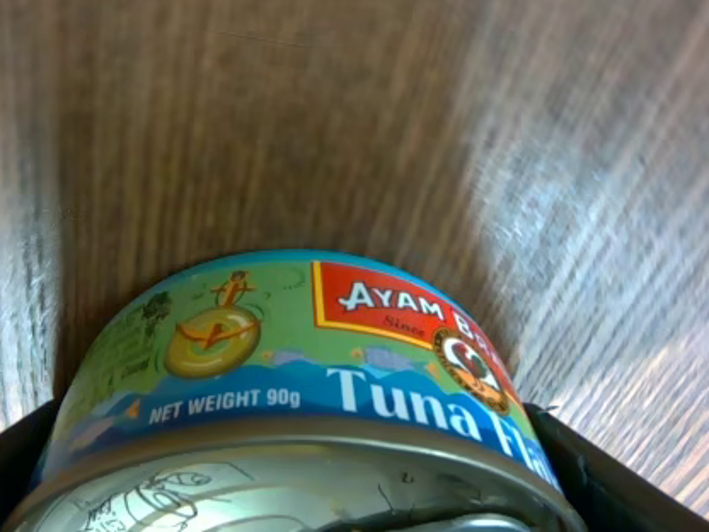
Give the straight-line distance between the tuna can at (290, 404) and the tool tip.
I estimate 3.9 cm.
